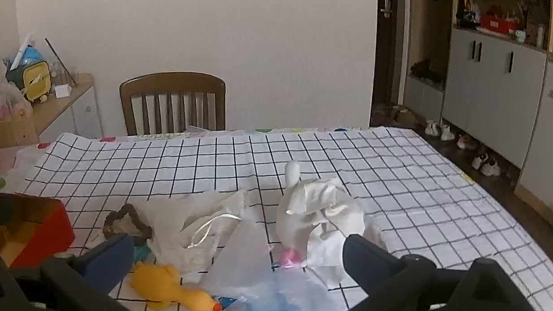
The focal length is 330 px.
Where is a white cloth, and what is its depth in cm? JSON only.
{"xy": [318, 214], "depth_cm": 37.3}
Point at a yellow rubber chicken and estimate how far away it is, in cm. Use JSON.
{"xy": [156, 283], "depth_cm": 36.3}
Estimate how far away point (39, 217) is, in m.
0.473
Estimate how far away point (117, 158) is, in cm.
70.8
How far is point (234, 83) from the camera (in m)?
1.463
